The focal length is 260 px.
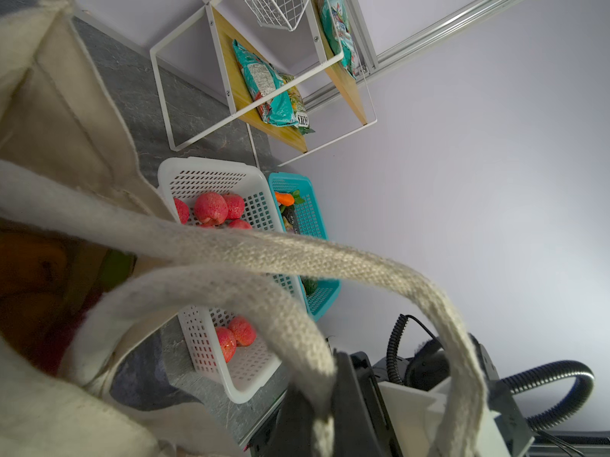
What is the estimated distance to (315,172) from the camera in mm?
866

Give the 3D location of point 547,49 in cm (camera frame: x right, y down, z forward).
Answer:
(59.5, -41.2, 59.6)

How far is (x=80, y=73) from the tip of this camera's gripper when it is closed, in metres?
0.163

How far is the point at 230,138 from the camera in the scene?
0.688 m

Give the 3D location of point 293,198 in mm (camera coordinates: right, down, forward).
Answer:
(-33, -88, 803)

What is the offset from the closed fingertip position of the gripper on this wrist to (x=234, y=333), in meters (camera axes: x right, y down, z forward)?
(-0.127, 0.125, 0.370)

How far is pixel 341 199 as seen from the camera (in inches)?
32.74

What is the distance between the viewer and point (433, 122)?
2.325 ft

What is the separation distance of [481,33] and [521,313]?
69.8 cm

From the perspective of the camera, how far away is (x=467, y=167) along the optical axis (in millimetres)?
680

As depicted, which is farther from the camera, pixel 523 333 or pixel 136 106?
pixel 523 333

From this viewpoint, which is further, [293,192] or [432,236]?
[293,192]

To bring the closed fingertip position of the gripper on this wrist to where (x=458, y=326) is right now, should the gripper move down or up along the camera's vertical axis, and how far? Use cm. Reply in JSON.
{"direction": "up", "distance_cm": 1.7}

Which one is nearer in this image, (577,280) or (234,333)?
(234,333)

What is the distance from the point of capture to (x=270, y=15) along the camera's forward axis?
36.8 centimetres

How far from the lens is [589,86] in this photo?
0.567 metres

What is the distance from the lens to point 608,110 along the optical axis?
556mm

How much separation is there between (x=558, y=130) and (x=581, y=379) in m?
0.685

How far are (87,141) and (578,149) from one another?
89.8cm

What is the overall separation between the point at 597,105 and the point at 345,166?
616 millimetres

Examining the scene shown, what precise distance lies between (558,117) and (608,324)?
0.477 metres

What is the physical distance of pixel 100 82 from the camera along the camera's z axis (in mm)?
127

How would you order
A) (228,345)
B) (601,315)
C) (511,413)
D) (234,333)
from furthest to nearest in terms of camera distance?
(601,315), (234,333), (228,345), (511,413)

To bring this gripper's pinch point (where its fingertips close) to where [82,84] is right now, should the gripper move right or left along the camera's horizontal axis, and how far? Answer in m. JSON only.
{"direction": "left", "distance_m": 0.109}

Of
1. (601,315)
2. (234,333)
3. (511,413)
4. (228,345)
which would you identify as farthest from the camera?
(601,315)

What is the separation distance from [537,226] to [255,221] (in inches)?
27.62

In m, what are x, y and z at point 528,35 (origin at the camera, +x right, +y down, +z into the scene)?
(0.560, -0.454, 0.610)
